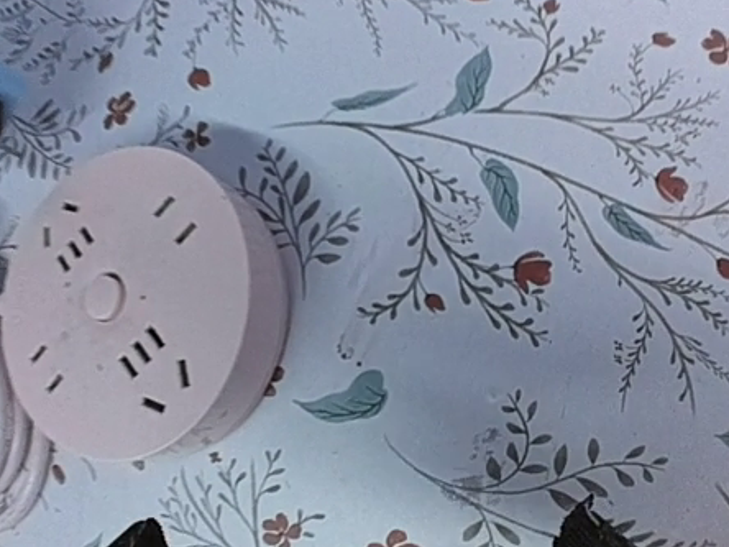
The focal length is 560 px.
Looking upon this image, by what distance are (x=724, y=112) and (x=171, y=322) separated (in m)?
0.187

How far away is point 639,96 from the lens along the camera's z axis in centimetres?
16.3

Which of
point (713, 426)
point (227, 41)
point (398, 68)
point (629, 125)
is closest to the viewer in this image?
point (713, 426)

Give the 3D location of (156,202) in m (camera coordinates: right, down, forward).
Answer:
(-0.063, -0.021, 0.161)

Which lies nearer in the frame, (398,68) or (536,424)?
(536,424)

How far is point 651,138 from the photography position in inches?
6.27

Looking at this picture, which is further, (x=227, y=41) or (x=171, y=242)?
(x=227, y=41)

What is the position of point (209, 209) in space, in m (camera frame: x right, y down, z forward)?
(-0.045, -0.018, 0.156)

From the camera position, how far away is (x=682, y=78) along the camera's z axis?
6.32 inches

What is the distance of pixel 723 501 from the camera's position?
13.2 centimetres

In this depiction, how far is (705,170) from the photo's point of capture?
0.502 ft

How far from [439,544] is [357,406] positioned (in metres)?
0.048

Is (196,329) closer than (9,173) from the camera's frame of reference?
Yes

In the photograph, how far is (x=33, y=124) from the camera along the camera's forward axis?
0.224 meters

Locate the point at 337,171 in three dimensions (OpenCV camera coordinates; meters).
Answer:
(-0.009, -0.033, 0.182)

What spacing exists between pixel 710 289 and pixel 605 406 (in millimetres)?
48

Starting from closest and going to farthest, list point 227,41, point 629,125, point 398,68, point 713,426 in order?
1. point 713,426
2. point 629,125
3. point 398,68
4. point 227,41

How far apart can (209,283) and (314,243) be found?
0.040 meters

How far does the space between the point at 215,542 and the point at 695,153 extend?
199 millimetres

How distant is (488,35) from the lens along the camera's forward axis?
0.590ft

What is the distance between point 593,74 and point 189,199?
0.136 m

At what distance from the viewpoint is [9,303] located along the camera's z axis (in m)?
0.169

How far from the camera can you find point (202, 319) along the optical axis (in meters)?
0.149
